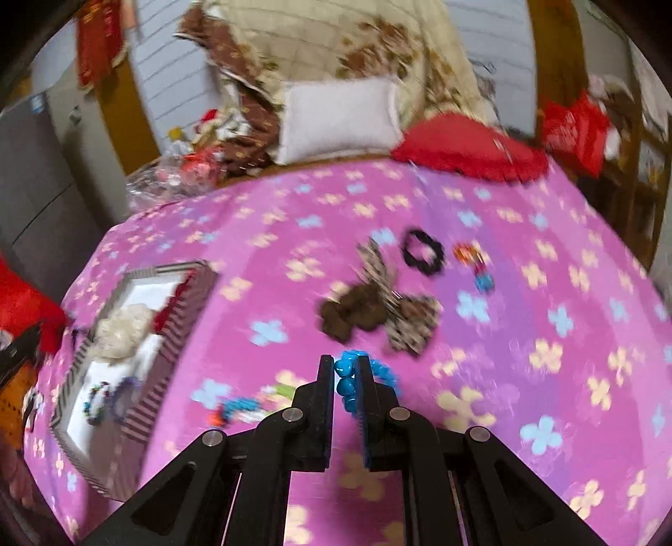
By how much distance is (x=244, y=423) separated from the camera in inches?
7.98

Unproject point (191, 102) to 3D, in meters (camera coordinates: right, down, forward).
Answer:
(-0.658, -0.878, 0.771)

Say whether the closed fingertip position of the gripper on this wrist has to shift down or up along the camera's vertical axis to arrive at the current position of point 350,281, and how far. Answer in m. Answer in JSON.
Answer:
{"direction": "up", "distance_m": 0.056}

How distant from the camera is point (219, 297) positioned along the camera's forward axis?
32.1cm

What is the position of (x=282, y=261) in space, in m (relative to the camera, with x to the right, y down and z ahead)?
(-0.077, -0.050, 0.348)

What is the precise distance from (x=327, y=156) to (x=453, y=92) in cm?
51.7

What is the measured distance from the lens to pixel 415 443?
64 mm

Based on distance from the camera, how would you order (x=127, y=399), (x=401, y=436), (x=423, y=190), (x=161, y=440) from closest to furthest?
(x=401, y=436)
(x=161, y=440)
(x=127, y=399)
(x=423, y=190)

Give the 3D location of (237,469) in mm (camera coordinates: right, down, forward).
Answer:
(-31, 52, 61)

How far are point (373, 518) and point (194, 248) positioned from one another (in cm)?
49.1

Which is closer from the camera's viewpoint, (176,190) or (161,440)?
(161,440)

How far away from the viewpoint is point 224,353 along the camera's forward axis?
0.26 meters

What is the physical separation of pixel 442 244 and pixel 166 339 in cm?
36.0

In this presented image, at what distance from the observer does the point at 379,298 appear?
245 millimetres

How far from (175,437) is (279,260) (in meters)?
0.26

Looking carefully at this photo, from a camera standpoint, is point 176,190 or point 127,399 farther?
point 176,190

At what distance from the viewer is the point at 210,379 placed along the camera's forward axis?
239 mm

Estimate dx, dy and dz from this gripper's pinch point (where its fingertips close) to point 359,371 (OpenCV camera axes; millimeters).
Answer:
(8, -5, -22)

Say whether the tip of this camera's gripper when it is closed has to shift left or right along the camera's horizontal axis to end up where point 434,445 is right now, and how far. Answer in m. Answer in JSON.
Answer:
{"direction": "right", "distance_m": 0.027}

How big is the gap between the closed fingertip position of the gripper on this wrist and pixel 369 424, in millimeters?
54

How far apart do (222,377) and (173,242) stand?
0.40m

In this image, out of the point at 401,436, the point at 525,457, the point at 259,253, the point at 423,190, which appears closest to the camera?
the point at 401,436

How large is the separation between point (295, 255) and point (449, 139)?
470mm

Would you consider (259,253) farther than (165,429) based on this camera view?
Yes

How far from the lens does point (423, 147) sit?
525mm

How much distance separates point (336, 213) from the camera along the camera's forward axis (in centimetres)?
41.3

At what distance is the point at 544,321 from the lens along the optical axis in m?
0.21
